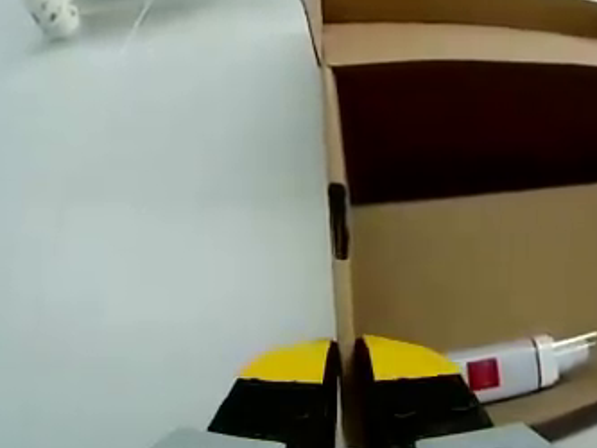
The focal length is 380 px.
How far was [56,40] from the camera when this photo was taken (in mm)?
376

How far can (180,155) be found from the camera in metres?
0.261

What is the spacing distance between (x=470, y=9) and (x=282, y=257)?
253 mm

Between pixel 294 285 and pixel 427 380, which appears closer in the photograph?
pixel 427 380

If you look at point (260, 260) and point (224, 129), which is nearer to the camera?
point (260, 260)

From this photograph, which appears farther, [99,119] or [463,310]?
[99,119]

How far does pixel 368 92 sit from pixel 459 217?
0.097 metres

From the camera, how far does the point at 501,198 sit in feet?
0.697

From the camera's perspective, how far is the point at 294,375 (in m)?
0.093

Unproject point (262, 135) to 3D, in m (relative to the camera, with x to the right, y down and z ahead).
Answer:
(-0.026, -0.061, 0.259)

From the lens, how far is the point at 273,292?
21.0 cm

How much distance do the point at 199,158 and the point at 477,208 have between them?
7.38 inches

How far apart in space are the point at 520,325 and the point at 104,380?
244mm

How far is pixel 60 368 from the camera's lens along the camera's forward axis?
0.666 feet

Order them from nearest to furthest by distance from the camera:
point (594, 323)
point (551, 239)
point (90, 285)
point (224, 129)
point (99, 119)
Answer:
point (594, 323)
point (551, 239)
point (90, 285)
point (224, 129)
point (99, 119)

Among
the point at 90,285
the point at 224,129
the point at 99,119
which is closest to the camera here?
the point at 90,285

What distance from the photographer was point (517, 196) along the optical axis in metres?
0.211

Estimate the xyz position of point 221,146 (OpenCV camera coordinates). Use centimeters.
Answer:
(-5.5, -5.3, 26.0)

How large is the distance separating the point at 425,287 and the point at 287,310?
0.076m

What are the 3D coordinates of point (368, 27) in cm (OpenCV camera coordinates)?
(5.0, -14.7, 25.4)

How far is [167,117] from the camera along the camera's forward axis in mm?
279

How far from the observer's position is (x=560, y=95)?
0.161 metres

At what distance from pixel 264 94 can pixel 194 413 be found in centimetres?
22.4
